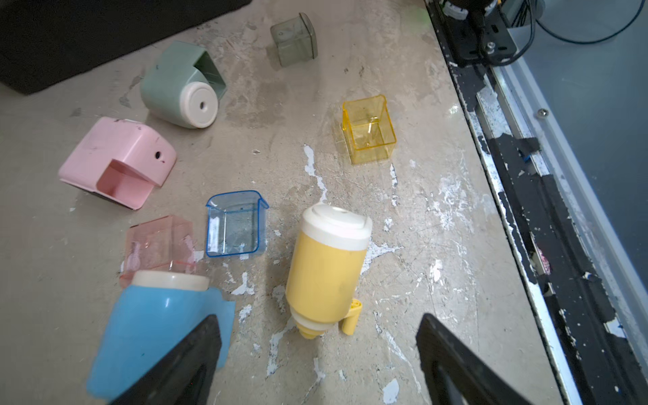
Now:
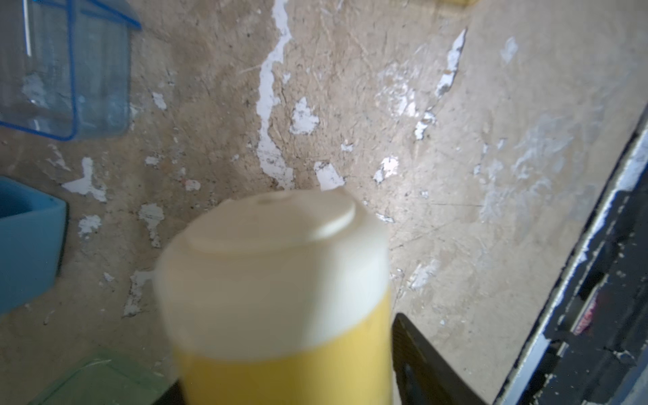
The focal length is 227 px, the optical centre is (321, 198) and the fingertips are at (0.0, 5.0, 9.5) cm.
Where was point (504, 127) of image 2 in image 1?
[429, 188]
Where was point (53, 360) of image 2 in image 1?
out of view
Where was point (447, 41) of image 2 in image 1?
[387, 169]
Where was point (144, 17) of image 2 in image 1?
[269, 203]
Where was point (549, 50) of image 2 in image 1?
[428, 158]
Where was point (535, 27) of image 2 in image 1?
[417, 153]
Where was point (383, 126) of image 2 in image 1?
[377, 206]
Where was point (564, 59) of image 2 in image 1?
[435, 158]
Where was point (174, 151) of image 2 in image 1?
[287, 253]
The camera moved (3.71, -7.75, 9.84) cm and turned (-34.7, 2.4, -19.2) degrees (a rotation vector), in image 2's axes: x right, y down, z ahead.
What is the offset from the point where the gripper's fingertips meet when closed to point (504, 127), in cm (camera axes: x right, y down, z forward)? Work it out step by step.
Match in image 1: (429, 188)
Lens distortion: small, but non-square pixels can throw off triangulation
Estimated depth ≈ 10.8 cm
Right of the camera ≈ 8.7 cm
Down from the camera ≈ -3.2 cm
Offset = (right, down, depth) - fingertips = (8.7, -3.2, 10.8) - (0.0, 5.0, 9.5) = (8.7, -8.2, 1.3) cm
Between the fingers? no
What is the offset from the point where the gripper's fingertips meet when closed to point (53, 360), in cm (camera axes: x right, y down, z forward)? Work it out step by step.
Match in image 1: out of view, so can't triangulate
Estimated depth ≈ 13.8 cm
Right of the camera ≈ -16.3 cm
Down from the camera ≈ 9.2 cm
Offset = (right, down, depth) - fingertips = (-16.3, 9.2, 13.8) - (0.0, 5.0, 9.5) = (-16.3, 4.2, 4.3) cm
Between the fingers? no
